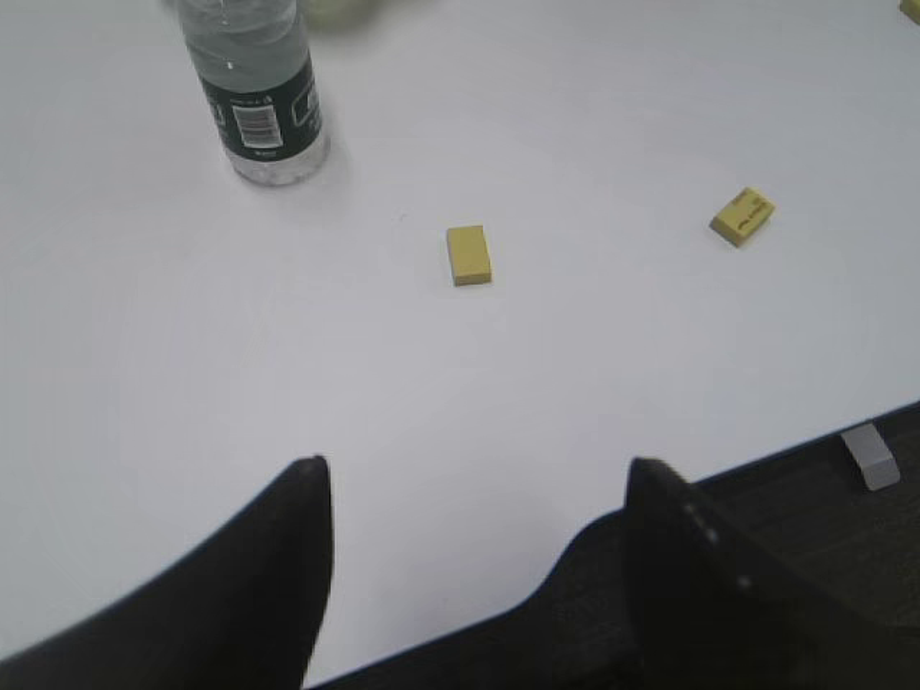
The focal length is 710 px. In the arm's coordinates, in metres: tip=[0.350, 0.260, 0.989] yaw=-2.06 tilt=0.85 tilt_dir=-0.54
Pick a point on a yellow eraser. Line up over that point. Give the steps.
Yellow eraser: at (749, 209)
Spot straight below the gripper: (437, 621)
Offset right in the image ≈ 0.177 m
Offset up in the image ≈ 0.226 m
Image right, in the arm's axes = (cos(yaw), sin(yaw)) = (cos(-2.06), sin(-2.06)) = (-0.470, -0.883)
Image up, in the arm's axes = (-sin(yaw), cos(yaw)) = (0.883, -0.470)
Move = offset right * image right + offset up * image up = 0.177 * (-0.470, -0.883) + 0.226 * (0.883, -0.470) = (0.116, -0.263) m
Goal = tip + move = (0.350, 0.260) + (0.116, -0.263) = (0.466, -0.003) m
Distance to move = sqrt(0.116^2 + (-0.263)^2) = 0.287 m
Lined up already (within 0.02 m)? 0.287 >= 0.02, so no
